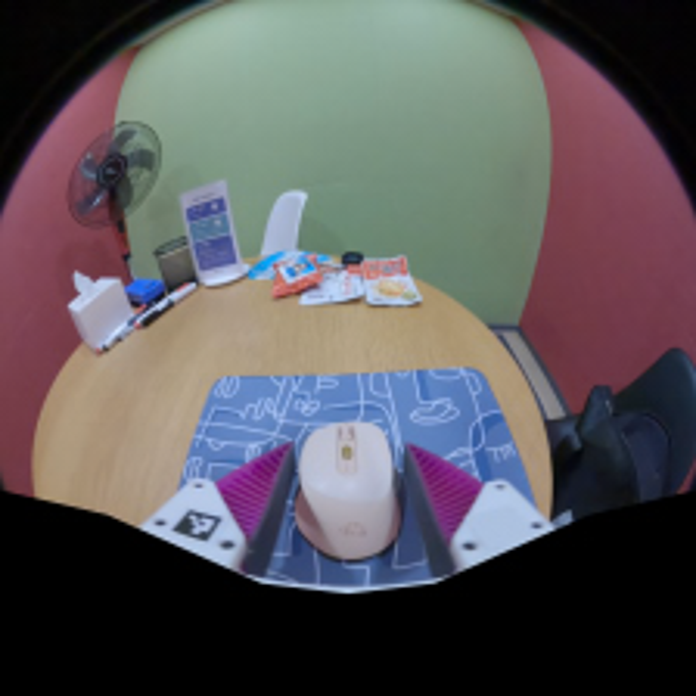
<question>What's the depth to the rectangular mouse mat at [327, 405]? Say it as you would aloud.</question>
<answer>Twenty-six centimetres</answer>
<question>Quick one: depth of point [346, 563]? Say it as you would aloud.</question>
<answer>Fourteen centimetres</answer>
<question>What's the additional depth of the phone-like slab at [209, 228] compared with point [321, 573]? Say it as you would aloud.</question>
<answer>Twenty-eight centimetres</answer>
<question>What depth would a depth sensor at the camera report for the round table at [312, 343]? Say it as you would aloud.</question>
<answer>Thirty-three centimetres</answer>
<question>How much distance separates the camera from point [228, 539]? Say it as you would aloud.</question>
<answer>Seven centimetres</answer>
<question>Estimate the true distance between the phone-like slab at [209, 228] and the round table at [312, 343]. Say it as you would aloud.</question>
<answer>Thirty-one centimetres</answer>
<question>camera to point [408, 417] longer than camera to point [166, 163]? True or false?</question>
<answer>False</answer>
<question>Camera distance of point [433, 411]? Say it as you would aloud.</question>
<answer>Twenty-four centimetres</answer>
